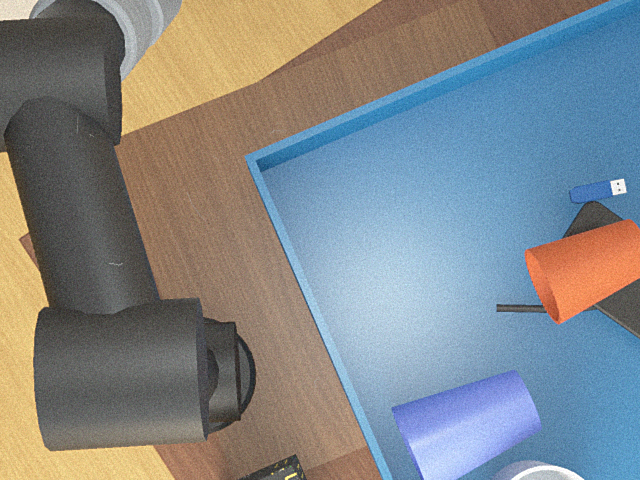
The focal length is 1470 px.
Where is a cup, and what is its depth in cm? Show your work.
Location: (584, 268)
Edges: (579, 234), (599, 300)
Span in pixels = √((599 - 579)² + (300 - 234)²) = 69 px
Actual span ≈ 5.5 cm
Distance = focal length × actual span / span in pixels = 1470 × 5.5 / 69 = 117.2 cm
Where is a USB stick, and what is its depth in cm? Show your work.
Location: (597, 191)
Edges: (570, 196), (624, 185)
Span in pixels = √((624 - 570)² + (196 - 185)²) = 55 px
Actual span ≈ 4.6 cm
Distance = focal length × actual span / span in pixels = 1470 × 4.6 / 55 = 122.9 cm
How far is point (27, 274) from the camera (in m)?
2.042
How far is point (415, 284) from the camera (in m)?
1.264
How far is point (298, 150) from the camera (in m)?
1.245
